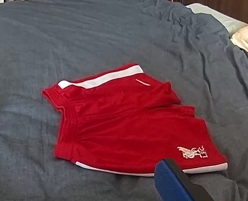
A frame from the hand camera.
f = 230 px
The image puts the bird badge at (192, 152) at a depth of 14.7 inches.
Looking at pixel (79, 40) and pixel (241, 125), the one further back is pixel (79, 40).
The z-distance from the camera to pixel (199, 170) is 13.3 inches.
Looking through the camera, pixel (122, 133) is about 15.7 inches away.
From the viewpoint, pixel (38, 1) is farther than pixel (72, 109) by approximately 36.4 inches.
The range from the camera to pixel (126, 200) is 11.5 inches.
